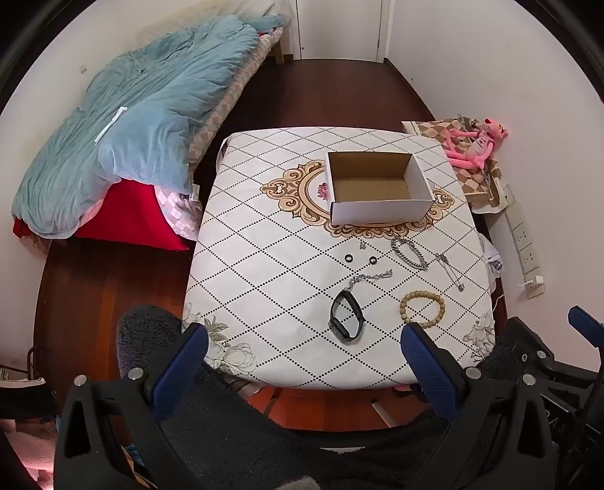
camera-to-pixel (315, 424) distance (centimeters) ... 62.9
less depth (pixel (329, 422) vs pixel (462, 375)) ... pixel (462, 375)
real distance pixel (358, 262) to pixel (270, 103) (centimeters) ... 148.8
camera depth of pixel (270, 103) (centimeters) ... 135.0
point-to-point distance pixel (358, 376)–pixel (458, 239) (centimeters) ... 32.2
